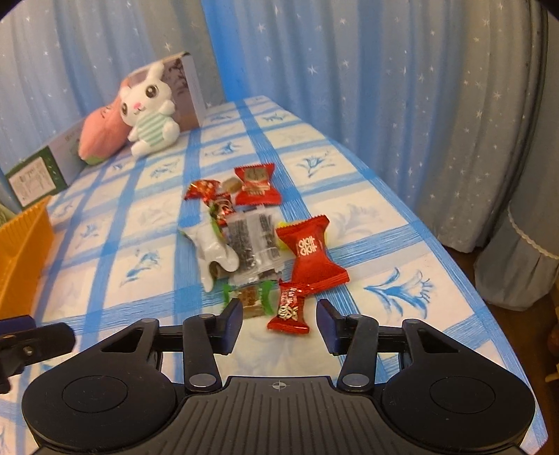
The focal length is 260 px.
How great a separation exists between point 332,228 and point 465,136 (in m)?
0.925

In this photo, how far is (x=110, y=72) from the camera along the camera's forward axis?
592mm

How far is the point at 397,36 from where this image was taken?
1.783 ft

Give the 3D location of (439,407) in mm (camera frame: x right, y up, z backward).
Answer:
(36, -37, -42)

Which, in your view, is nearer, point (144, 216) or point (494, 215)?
point (144, 216)

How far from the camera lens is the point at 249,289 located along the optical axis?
20.4 cm

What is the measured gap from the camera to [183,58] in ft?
1.460

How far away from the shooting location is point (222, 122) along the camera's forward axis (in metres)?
0.544

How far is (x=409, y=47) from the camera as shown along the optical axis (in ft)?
1.847

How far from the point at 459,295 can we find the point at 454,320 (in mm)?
26

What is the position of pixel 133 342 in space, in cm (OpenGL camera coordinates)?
(-4.9, -3.4, -7.5)

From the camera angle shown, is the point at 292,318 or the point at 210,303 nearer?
the point at 292,318

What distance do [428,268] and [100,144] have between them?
0.676 meters

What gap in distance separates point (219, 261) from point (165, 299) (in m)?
0.070

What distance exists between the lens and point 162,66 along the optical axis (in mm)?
420

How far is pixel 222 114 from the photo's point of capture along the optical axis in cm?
60.1

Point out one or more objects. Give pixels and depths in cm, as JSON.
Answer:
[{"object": "small red candy", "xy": [288, 309], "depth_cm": 18.6}, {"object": "larger red packet", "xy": [310, 254], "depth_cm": 20.3}, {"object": "green-wrapped candy", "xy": [250, 295], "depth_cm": 20.1}]

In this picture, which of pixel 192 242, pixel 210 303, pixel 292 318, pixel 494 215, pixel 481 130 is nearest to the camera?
pixel 292 318
